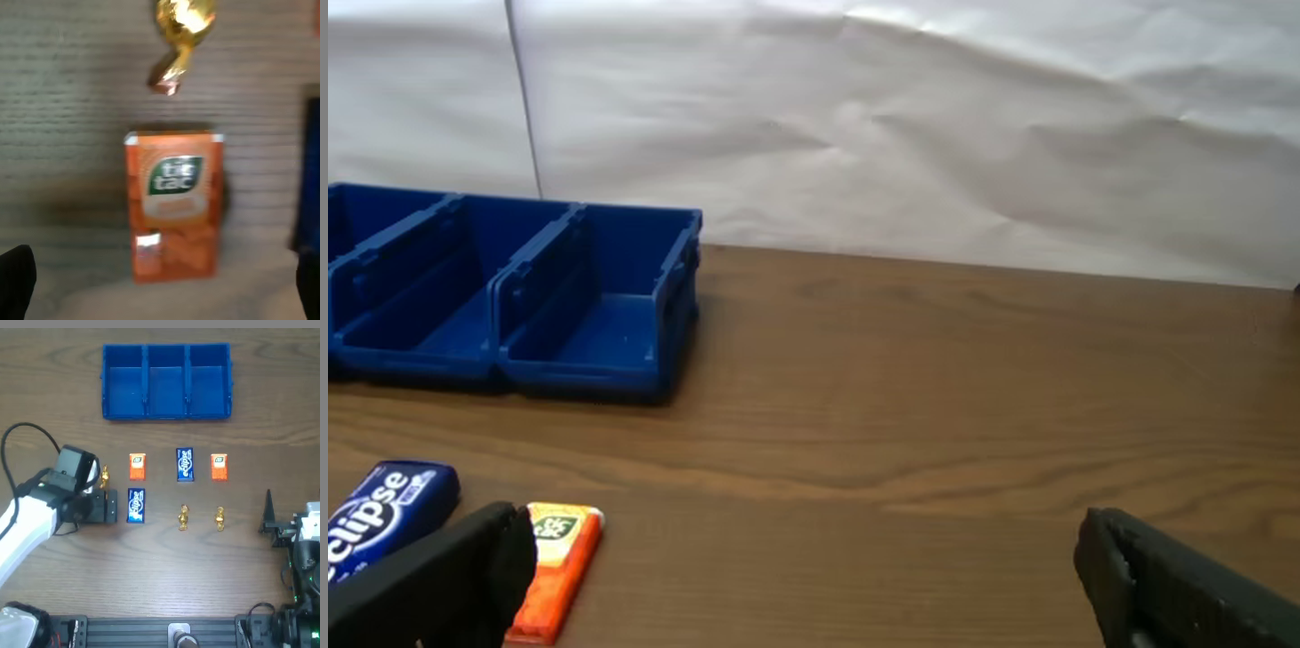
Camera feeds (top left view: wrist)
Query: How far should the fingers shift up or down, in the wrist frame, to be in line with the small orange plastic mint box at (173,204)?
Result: In the eye-in-hand camera, the up/down gap between the gripper's aim and the small orange plastic mint box at (173,204) is 1.3cm up.
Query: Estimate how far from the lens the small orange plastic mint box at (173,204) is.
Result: The small orange plastic mint box at (173,204) lies at roughly 10.6cm from the camera.
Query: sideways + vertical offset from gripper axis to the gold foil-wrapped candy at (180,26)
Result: Aligning the claw with the gold foil-wrapped candy at (180,26) in the tool frame takes 0.4cm to the right and 7.2cm up.
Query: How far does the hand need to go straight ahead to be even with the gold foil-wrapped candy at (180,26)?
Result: For the fingertips to be even with the gold foil-wrapped candy at (180,26), the arm must advance 4.1cm.
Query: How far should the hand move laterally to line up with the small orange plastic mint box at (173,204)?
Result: Lining my fingers up with the small orange plastic mint box at (173,204) takes a sideways move of 0.4cm to the right.
